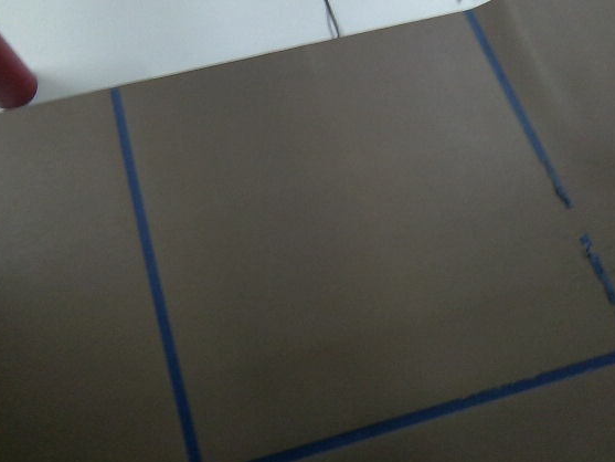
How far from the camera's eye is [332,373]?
44.5 cm

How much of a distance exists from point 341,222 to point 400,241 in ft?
0.190

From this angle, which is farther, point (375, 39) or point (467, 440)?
point (375, 39)

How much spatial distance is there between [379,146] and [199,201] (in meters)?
0.187

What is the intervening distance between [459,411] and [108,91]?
0.459 meters

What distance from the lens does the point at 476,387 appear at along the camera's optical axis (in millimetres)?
444

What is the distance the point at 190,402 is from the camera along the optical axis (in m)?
0.434

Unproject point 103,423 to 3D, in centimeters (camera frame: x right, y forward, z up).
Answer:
(-17.1, 42.7, -16.1)

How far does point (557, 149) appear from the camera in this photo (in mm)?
522

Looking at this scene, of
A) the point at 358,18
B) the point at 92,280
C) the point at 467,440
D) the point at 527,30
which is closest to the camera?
the point at 467,440

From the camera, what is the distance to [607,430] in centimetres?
43.3

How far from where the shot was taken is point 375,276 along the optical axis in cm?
47.4

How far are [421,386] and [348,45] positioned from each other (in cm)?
35.7

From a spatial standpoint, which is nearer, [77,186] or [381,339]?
[381,339]

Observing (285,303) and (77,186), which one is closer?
(285,303)

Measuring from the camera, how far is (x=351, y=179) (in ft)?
1.659

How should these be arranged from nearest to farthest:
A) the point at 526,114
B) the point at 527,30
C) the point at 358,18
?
the point at 526,114 → the point at 527,30 → the point at 358,18

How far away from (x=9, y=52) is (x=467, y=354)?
58.1cm

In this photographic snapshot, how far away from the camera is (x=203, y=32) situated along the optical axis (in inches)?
26.76

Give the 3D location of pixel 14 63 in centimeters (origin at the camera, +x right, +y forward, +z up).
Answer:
(-33.3, 58.1, 19.0)

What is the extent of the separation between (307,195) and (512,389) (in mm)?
253

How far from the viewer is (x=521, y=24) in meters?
0.572

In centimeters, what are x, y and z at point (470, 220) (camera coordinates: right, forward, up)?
(15.7, 49.4, 1.0)
